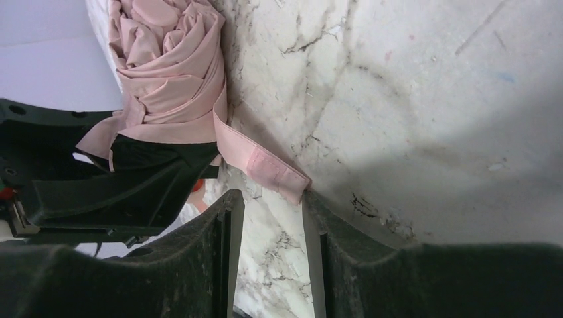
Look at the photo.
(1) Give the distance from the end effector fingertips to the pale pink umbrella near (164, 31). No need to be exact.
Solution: Approx. 95 millimetres.
